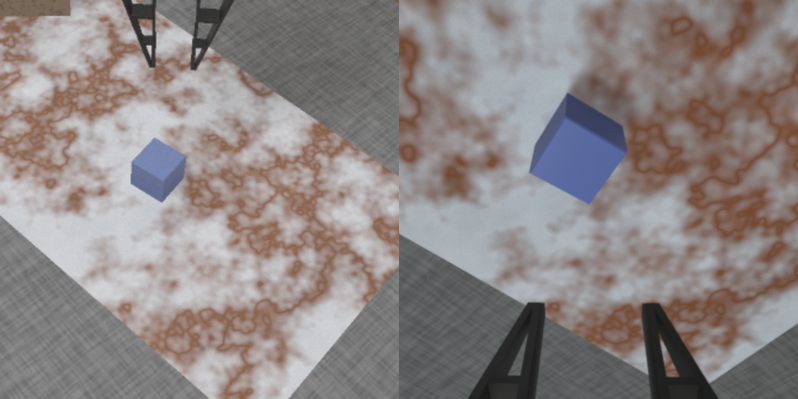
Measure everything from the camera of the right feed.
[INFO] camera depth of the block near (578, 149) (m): 0.191
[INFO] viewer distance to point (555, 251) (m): 0.256
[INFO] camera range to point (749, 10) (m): 0.194
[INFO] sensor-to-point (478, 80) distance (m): 0.205
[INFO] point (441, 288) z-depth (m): 0.269
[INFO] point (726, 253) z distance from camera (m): 0.260
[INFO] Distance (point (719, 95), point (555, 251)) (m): 0.120
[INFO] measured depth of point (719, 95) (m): 0.212
